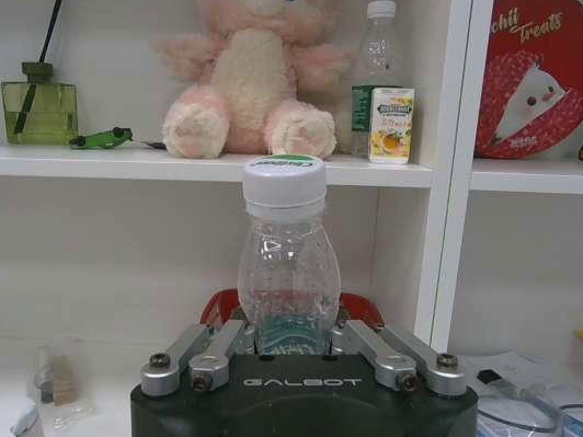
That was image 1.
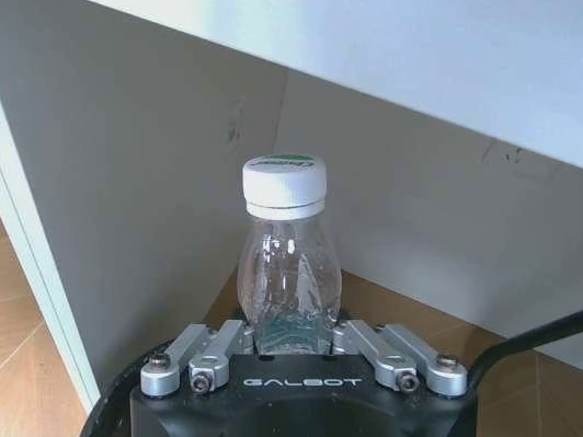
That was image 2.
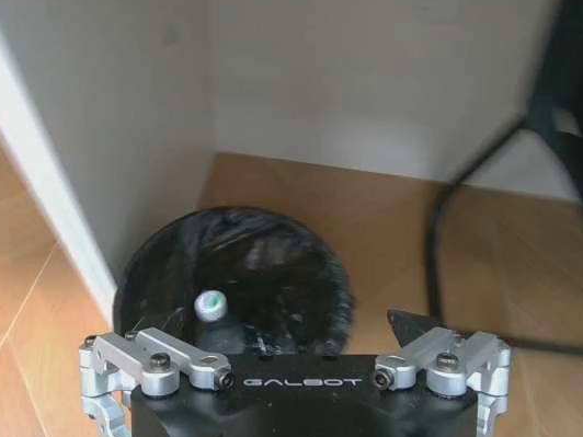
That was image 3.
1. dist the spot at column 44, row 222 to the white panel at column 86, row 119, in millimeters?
524
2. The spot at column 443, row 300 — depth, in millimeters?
773
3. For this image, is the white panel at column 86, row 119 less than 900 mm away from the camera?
Yes
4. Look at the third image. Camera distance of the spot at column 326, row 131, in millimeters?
885
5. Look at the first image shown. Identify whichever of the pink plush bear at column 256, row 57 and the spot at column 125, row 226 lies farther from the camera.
spot at column 125, row 226
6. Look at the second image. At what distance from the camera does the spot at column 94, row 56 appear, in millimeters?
244
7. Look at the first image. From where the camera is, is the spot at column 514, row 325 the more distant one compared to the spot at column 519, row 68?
Yes
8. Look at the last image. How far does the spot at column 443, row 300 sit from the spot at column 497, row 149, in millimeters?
276
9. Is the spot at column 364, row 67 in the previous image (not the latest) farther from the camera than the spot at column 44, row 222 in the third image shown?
No
